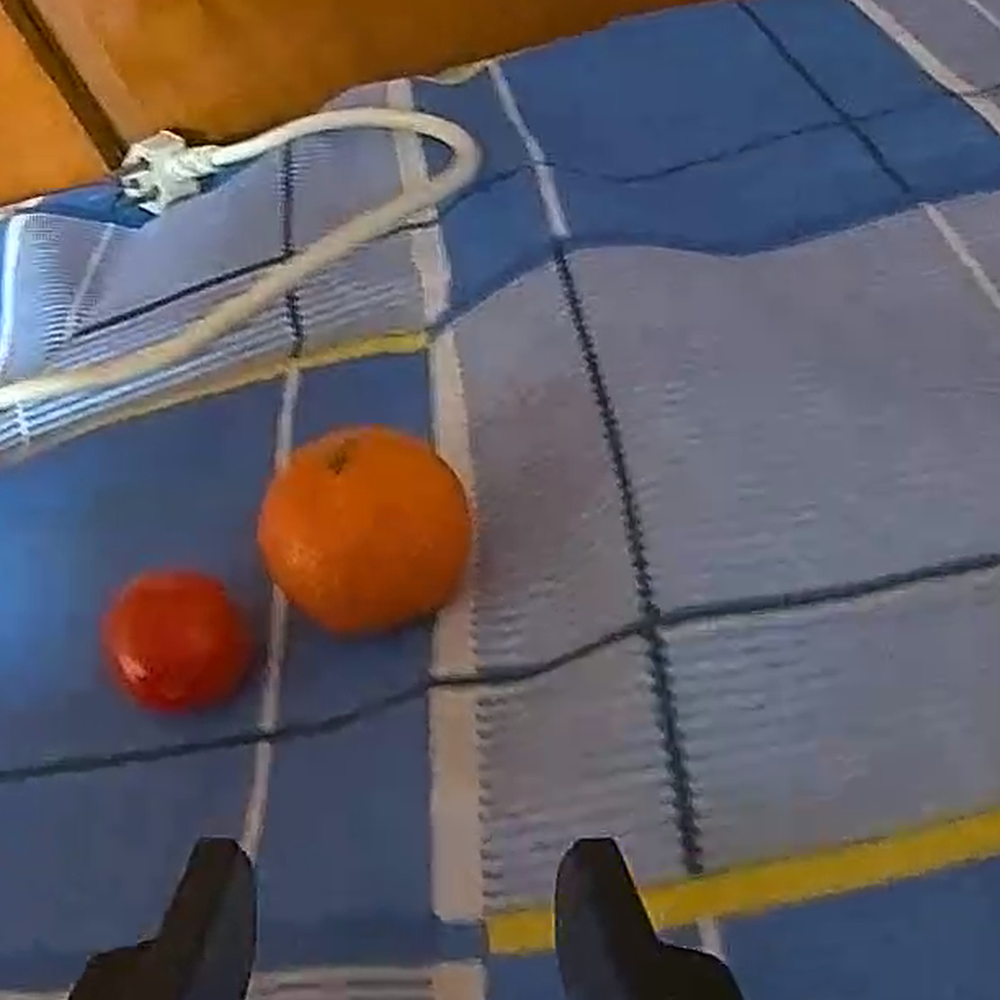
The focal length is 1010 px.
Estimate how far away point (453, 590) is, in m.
0.19
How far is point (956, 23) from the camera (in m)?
0.26
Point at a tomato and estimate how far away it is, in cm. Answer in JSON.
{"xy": [177, 638], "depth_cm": 19.0}
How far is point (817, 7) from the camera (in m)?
0.28
